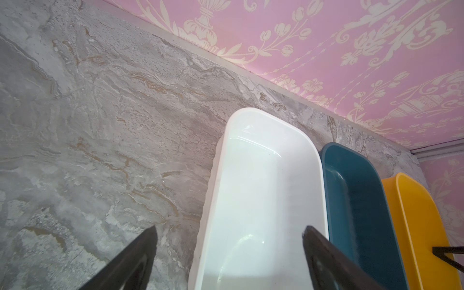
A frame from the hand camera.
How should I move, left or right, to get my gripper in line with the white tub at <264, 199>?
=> right
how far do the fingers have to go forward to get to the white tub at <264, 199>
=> 13.1 cm
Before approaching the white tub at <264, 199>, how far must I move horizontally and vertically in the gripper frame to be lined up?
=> 5.8 cm right, 10.5 cm down
